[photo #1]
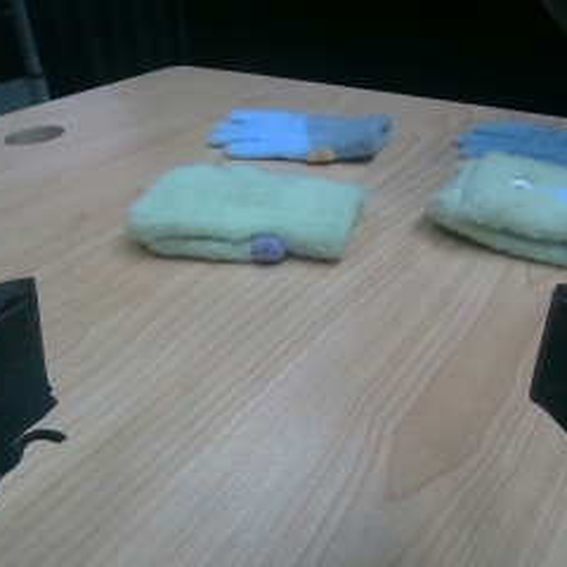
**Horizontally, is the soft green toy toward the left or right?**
right

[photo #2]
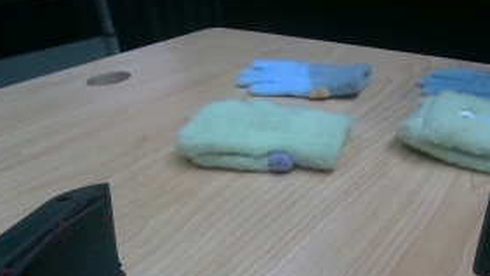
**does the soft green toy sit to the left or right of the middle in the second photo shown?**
right

